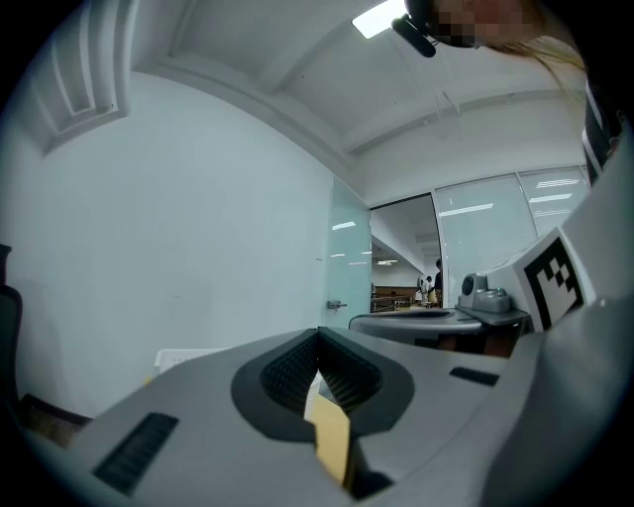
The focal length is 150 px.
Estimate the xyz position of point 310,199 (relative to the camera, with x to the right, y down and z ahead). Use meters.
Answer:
(-0.057, -0.525, 1.388)

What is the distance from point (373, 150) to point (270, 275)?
2.598 m

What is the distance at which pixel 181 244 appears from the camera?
2.157ft

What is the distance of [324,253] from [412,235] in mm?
3555

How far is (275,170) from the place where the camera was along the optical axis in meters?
1.129

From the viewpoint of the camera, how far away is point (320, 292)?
1.375 m

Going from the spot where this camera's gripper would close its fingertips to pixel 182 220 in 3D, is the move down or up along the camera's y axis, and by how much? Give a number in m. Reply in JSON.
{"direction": "up", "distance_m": 0.243}

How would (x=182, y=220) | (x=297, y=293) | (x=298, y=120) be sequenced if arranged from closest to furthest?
(x=182, y=220) → (x=297, y=293) → (x=298, y=120)

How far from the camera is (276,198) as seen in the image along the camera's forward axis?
3.690ft

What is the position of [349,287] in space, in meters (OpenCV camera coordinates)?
(0.338, 0.350, 1.508)

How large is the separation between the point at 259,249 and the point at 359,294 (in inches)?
47.12

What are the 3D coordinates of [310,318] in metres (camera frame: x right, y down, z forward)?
(-0.053, 0.572, 1.261)

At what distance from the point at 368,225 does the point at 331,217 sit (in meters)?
0.680

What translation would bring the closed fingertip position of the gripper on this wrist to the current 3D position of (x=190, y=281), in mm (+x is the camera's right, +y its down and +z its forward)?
(-703, 100, 567)

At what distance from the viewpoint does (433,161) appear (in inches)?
59.44

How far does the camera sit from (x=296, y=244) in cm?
122.9

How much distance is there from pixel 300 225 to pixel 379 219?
2.115m

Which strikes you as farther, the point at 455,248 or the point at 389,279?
the point at 389,279

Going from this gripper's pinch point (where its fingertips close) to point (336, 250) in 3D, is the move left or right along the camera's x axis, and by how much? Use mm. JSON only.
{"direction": "right", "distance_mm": 182}

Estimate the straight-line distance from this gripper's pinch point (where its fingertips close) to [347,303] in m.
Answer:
1.457

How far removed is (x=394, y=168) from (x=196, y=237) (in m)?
2.477

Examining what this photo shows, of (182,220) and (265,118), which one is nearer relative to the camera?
(182,220)

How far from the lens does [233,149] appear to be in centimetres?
87.4

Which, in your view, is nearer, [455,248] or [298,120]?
[455,248]

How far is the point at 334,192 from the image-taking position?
1.494m

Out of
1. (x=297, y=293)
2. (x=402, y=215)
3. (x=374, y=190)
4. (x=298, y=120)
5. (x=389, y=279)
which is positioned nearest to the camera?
(x=297, y=293)

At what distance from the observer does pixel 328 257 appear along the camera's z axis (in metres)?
1.491
